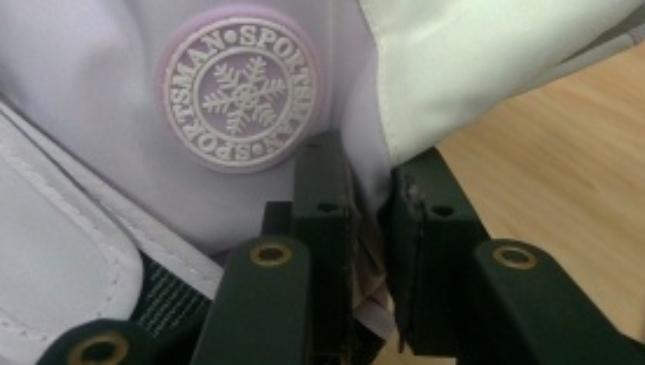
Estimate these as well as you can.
What's the z-distance of point column 643, row 150 from the camera (mm)? Just the number.
Answer:
316
Which is closer to where the photo was taken from, point column 405, row 59 or point column 519, row 232?
Answer:
point column 405, row 59
Compute the norm of the vector from point column 599, row 94 to point column 643, row 150. Report lengths in mm. Just the number.
Answer:
48
How far away does point column 461, row 97 sit from the point where this was shot (mm)? Just the number.
Answer:
89
Estimate the distance between the camera and point column 566, row 169. Report lengths in mm. Just the number.
Answer:
306
